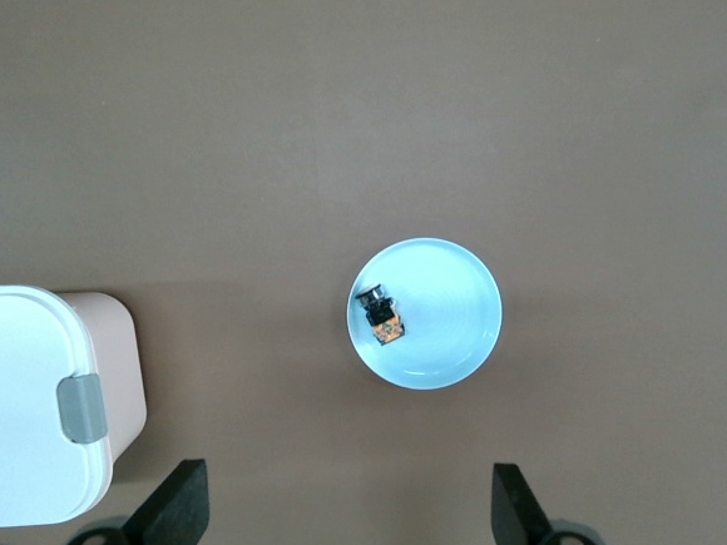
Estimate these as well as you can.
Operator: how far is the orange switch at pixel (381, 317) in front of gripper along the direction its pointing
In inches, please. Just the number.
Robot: 15.9
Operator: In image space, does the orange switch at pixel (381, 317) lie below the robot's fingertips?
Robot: no
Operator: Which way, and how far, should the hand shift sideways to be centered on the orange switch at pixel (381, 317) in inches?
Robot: right by 0.4
